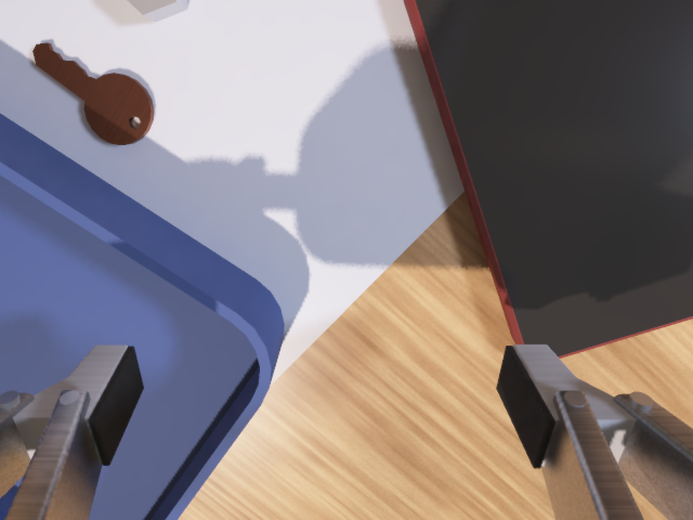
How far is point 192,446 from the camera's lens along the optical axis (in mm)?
186

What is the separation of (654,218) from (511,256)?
0.04 metres

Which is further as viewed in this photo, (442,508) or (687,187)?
(442,508)

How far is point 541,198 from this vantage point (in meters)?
0.16

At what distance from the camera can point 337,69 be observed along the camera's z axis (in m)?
0.15

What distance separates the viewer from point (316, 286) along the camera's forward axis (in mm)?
173

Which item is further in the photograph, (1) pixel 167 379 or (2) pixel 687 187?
(1) pixel 167 379

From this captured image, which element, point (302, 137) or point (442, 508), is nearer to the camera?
point (302, 137)

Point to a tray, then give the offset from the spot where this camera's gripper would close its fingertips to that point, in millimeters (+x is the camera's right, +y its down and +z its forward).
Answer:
[30, 295], offset (-110, -18, 32)

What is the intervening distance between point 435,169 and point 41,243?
14.2 centimetres

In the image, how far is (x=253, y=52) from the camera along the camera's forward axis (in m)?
0.15

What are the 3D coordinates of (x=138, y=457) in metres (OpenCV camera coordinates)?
(-0.085, 0.081, 0.188)

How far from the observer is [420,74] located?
15.4cm

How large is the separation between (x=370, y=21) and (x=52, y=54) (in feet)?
0.34

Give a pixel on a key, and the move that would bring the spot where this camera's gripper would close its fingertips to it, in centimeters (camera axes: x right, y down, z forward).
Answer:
(102, 98), offset (-7.3, -8.5, 1.4)

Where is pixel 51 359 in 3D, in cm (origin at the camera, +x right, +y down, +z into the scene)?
(-11.5, 3.9, 17.6)

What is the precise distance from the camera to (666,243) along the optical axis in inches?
6.34

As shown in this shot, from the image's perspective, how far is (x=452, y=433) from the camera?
18.9cm

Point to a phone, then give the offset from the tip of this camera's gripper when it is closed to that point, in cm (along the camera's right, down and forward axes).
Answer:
(592, 160), offset (8.3, -6.1, 1.6)
